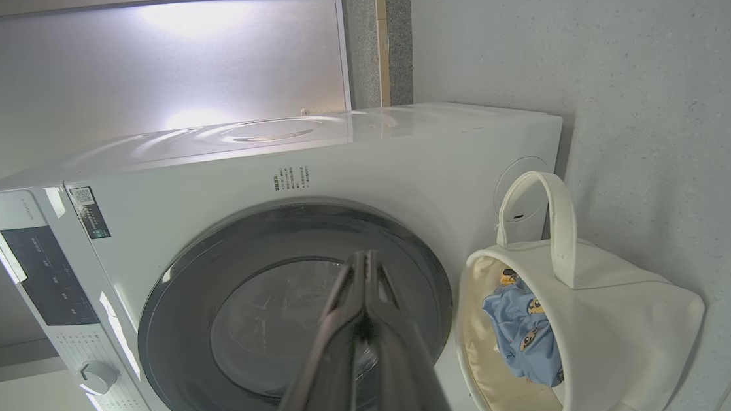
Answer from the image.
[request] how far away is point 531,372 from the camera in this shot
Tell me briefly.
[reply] 38.3 centimeters.
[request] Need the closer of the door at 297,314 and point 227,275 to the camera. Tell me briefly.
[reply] Closer: point 227,275
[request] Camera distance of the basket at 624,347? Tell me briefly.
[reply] 34.7 centimeters, roughly.
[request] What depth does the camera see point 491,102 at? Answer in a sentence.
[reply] It's 70.6 centimeters away.
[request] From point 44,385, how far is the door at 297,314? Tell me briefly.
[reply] About 139.1 centimeters apart.
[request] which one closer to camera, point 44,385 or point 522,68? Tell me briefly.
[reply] Point 522,68.
